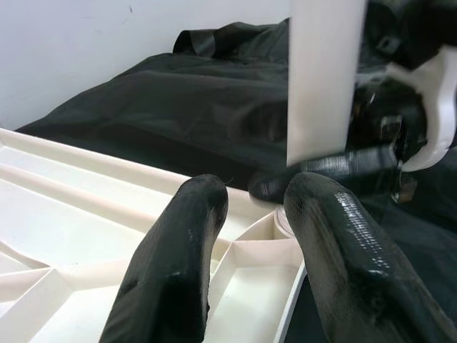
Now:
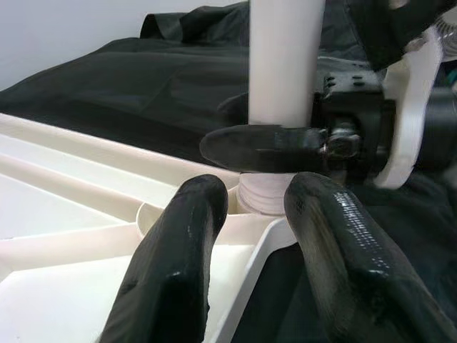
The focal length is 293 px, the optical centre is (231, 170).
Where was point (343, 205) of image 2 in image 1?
on the gripper
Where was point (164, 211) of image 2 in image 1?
on the gripper
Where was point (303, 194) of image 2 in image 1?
on the gripper
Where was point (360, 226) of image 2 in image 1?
on the gripper
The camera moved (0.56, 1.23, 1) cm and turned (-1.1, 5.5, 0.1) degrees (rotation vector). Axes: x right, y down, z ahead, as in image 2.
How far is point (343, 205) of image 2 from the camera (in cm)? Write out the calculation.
Match in image 1: it moves with the camera, so can't triangulate
Depth by eye ≈ 7.0 cm
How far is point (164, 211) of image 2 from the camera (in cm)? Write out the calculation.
Match in image 1: it moves with the camera, so can't triangulate
Depth by eye ≈ 7.5 cm
